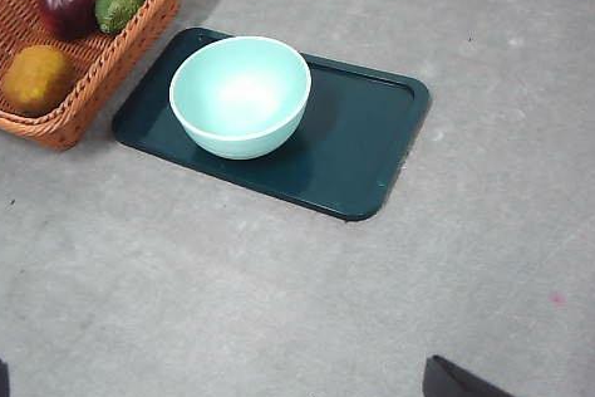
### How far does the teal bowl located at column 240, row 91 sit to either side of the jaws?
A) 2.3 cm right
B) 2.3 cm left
A) 2.3 cm right

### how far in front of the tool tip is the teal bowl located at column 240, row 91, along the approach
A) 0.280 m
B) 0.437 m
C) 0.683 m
B) 0.437 m

